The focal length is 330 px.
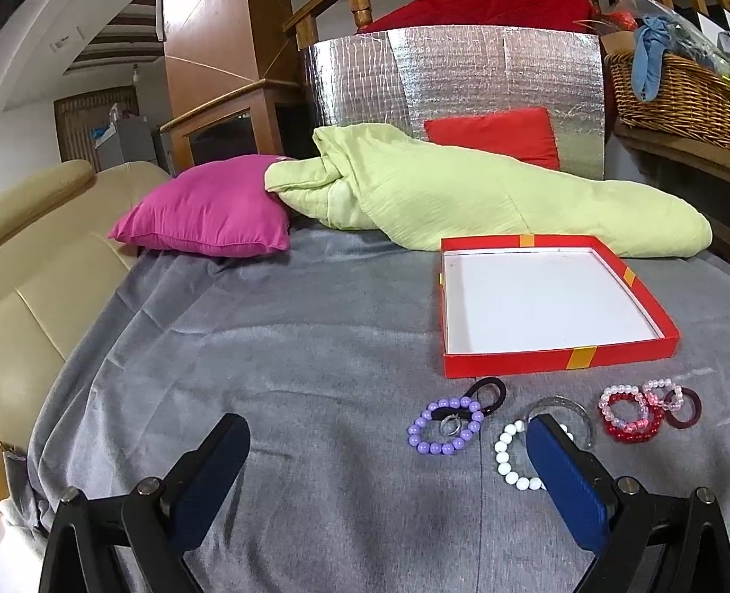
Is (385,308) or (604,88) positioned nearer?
(385,308)

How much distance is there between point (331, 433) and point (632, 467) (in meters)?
0.254

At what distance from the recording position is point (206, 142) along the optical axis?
94.1cm

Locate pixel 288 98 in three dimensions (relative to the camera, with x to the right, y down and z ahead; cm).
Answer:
(-26.6, -67.7, 93.9)

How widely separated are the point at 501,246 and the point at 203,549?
21.21 inches

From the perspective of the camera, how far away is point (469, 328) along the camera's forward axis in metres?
0.344

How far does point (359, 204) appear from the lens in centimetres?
52.4

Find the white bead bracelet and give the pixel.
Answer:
(504, 460)

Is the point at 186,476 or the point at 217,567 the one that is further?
the point at 217,567

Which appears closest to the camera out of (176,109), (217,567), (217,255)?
(217,567)

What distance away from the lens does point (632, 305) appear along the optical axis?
0.309 m

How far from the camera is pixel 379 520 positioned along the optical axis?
7.32 inches

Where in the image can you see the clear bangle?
(561, 407)

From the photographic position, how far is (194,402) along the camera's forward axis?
0.319 meters

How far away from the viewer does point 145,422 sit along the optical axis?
304 mm

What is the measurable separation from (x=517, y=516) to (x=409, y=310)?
0.898 ft

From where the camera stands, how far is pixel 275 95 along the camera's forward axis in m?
0.864

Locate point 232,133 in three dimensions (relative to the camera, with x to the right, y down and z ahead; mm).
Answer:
(-439, -542, 913)

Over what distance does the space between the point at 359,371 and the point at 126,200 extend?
0.884m
